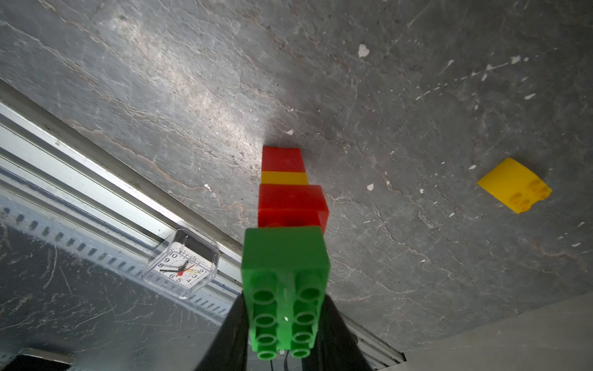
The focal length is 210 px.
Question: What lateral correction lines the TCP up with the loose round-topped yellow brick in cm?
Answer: It comes to 21.1 cm right.

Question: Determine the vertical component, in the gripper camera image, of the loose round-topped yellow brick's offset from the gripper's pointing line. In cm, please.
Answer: 0.3 cm up relative to the gripper axis.

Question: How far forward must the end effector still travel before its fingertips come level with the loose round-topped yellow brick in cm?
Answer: Still 11.3 cm.

